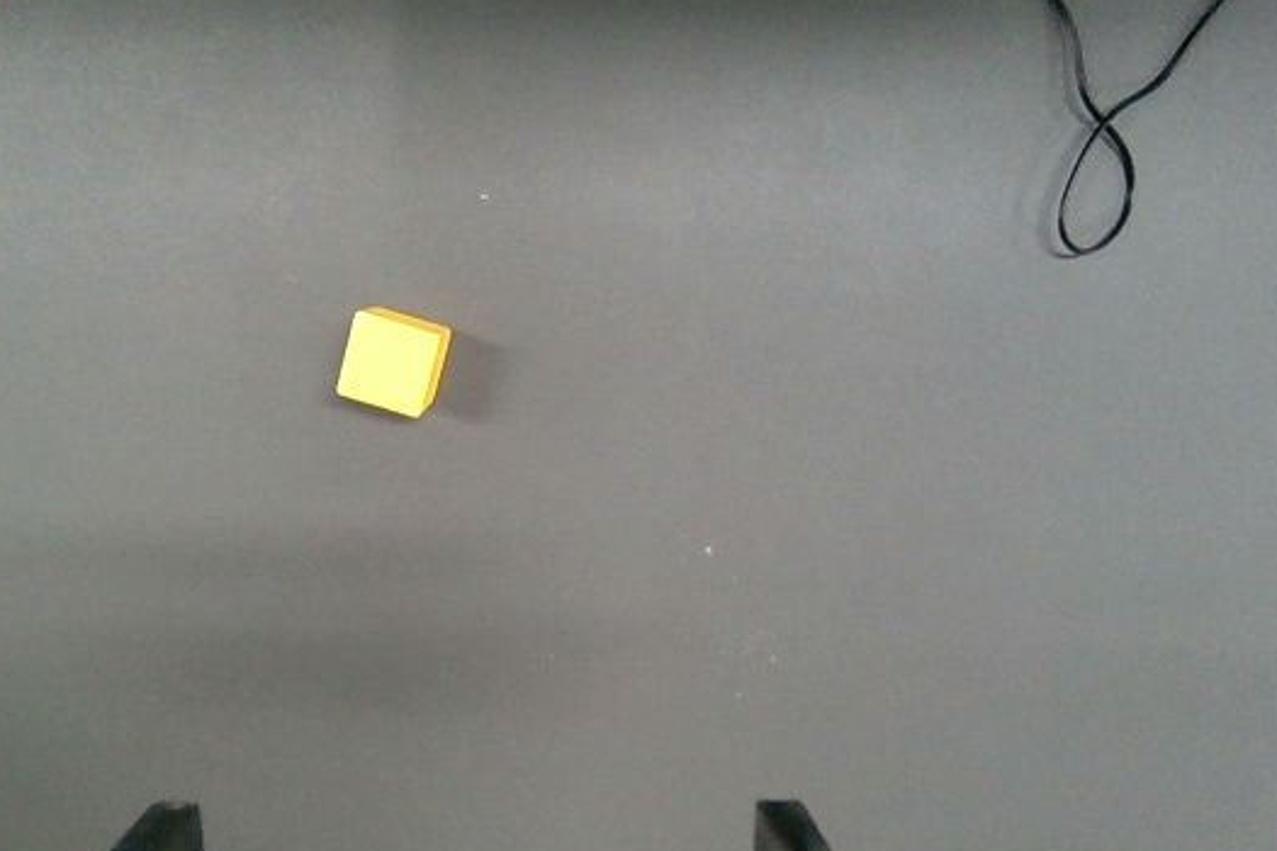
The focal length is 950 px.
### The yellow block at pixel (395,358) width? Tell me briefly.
The yellow block at pixel (395,358): about 0.06 m.

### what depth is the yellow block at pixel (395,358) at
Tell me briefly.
About 0.53 m from the camera.

